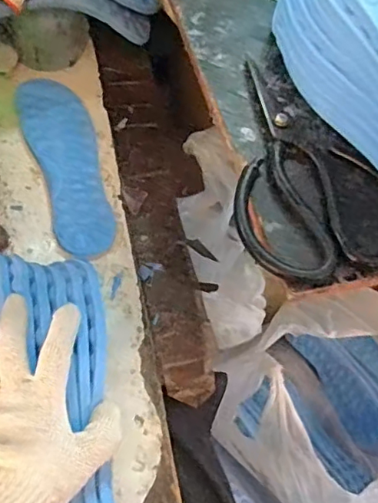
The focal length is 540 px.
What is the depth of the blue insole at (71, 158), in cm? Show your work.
Edge pixels: (41, 78), (98, 256)
True size ≈ 20.8 cm
Size in the image = √((98 - 41)² + (256 - 78)²) = 187 px
Distance from the camera = focal length × true size / size in the image = 540 × 20.8 / 187 = 60.1 cm
